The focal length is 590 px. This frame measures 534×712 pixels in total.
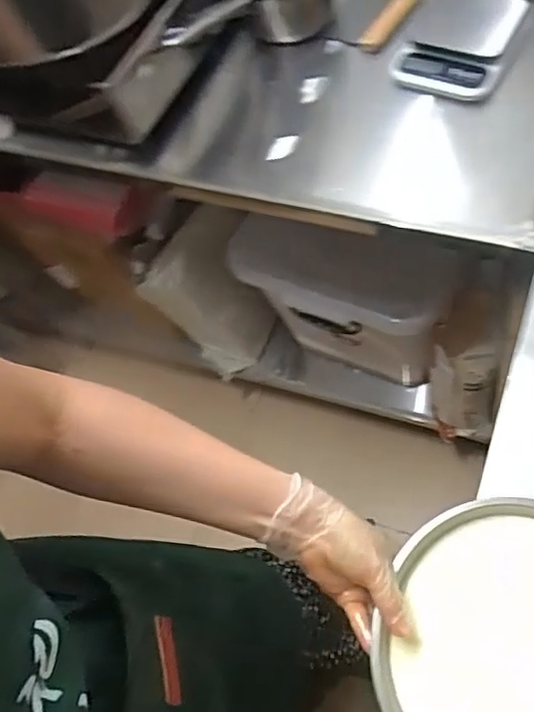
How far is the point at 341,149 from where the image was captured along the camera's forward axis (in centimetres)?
88.4

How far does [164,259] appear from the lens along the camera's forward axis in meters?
1.24

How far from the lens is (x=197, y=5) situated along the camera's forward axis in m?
0.95

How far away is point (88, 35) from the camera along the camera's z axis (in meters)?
0.80

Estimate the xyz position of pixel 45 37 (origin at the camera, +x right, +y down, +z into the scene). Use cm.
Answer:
(-24.3, -38.0, 80.5)

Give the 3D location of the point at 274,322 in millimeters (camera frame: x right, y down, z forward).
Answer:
(41, -77, 1403)

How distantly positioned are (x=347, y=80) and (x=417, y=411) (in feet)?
2.40

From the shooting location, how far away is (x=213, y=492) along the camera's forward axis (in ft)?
1.56

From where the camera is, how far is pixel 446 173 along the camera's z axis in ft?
2.60

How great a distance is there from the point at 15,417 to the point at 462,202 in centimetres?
61.7

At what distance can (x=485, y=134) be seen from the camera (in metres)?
0.77

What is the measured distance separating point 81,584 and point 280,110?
2.378ft

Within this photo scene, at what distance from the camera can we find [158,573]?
55.8 centimetres

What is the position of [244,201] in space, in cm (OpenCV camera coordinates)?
(-1.6, -20.5, 81.9)

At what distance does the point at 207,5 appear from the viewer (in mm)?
943
